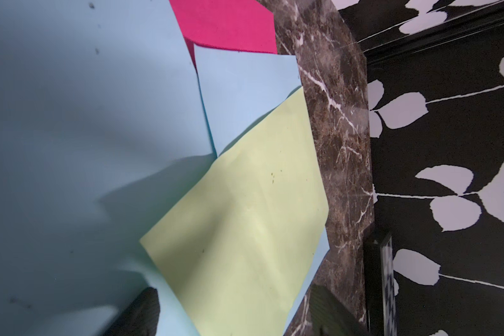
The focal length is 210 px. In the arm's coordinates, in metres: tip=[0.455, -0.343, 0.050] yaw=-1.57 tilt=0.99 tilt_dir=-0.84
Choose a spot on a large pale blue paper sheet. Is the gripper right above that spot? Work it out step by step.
Large pale blue paper sheet: pixel (246, 82)
Going straight down, the gripper lands at: (196, 281)
Gap right in the image: about 0.040 m
Gap up in the image: about 0.118 m
Image right, in the arm's axes = (cos(yaw), sin(yaw)) = (cos(-1.57), sin(-1.57)) = (0.001, -1.000)
Image up, in the arm's axes = (-sin(yaw), cos(yaw)) = (1.000, 0.001)
Move = gap right * image right + gap up * image up = 0.040 * (0.001, -1.000) + 0.118 * (1.000, 0.001) = (0.118, -0.040) m
New position = tip + move = (0.455, -0.343) + (0.118, -0.040) = (0.573, -0.383) m
Distance to move = sqrt(0.118^2 + (-0.040)^2) = 0.125 m
Lined up (within 0.02 m)? 0.125 >= 0.02, so no
